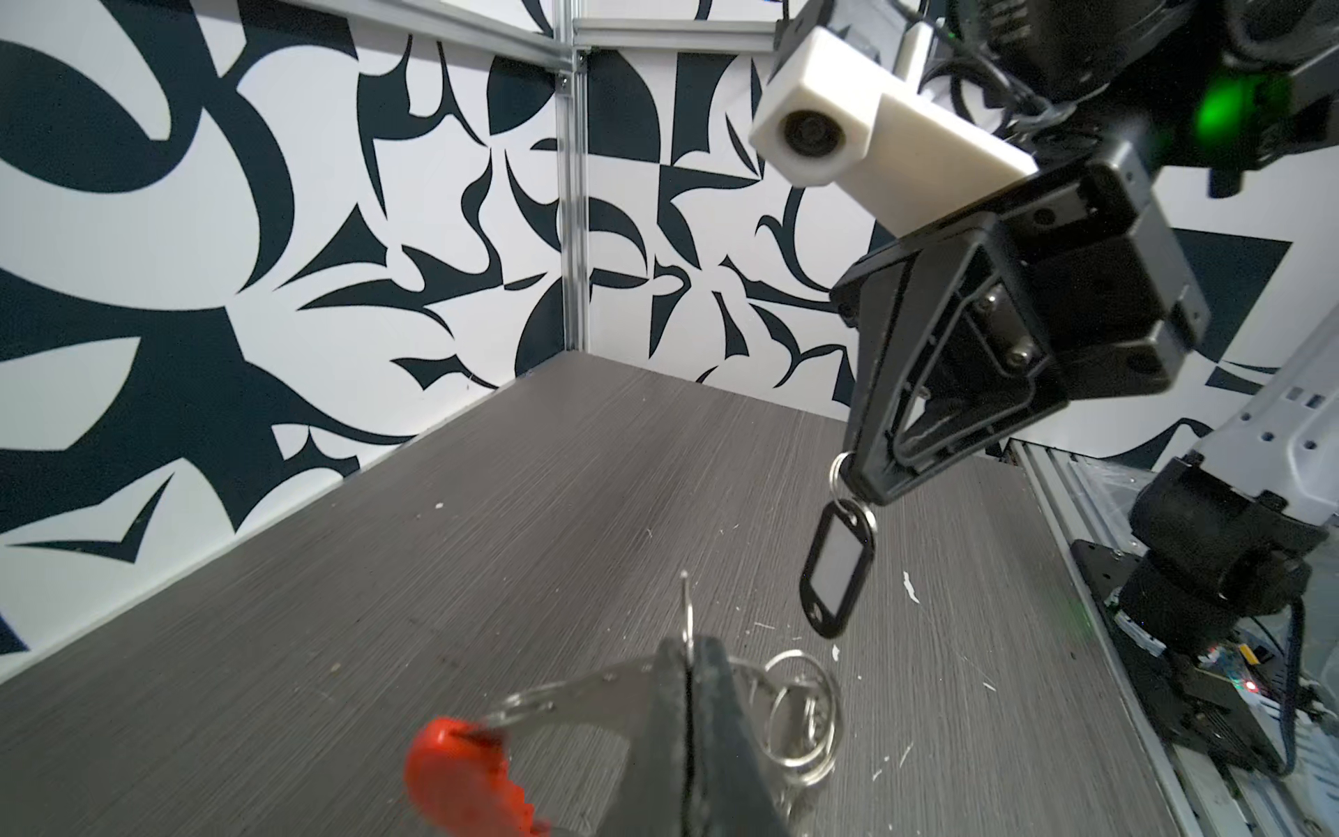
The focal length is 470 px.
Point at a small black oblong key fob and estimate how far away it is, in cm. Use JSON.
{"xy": [839, 562], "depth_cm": 14.8}
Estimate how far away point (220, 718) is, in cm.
29.1
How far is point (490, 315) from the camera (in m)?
0.687
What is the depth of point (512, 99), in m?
0.637
